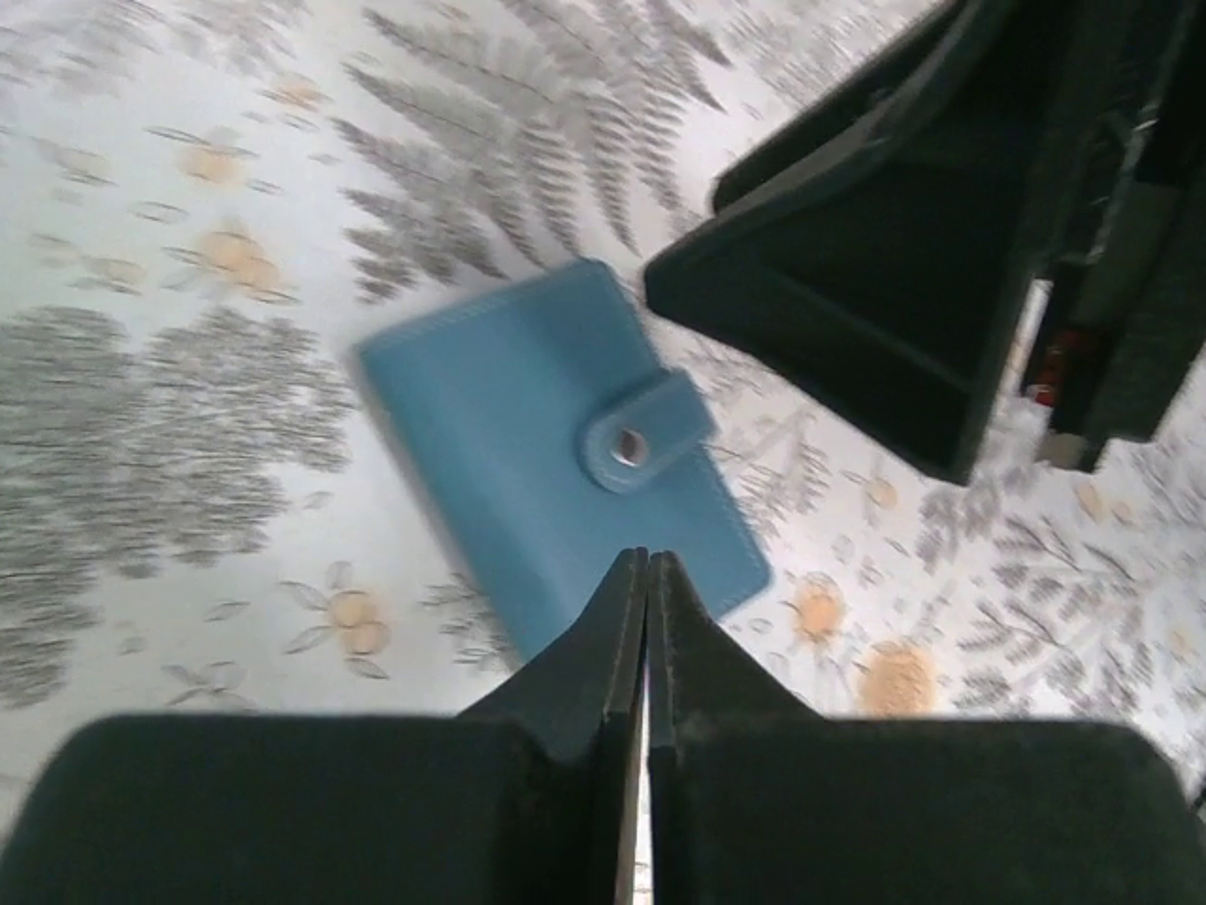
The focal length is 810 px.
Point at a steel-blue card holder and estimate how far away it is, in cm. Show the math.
Pixel: (549, 423)
Edges: (449, 529), (698, 394)
Span in the image = √((698 - 449)² + (529 - 394)²) = 283 px
Physical span ≈ 7.6 cm
Distance = focal length · physical span / span in the image = 810 · 7.6 / 283 = 21.8 cm
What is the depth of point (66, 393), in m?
0.18
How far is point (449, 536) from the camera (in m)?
0.21
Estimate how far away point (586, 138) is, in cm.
25.3
